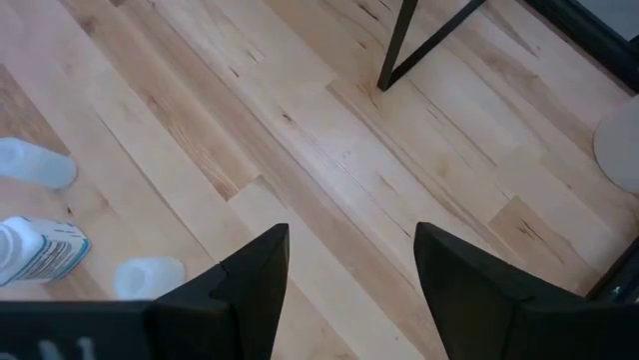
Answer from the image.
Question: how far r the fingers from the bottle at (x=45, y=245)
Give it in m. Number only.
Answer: 0.285

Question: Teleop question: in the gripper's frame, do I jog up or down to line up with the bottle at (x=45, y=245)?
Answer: down

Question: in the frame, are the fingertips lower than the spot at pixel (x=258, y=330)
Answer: no

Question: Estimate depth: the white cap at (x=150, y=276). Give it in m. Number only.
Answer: 0.250

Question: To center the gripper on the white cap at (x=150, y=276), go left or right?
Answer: left

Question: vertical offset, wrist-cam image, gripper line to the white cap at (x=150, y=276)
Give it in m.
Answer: down 0.100

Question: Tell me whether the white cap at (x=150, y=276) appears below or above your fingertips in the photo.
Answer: below

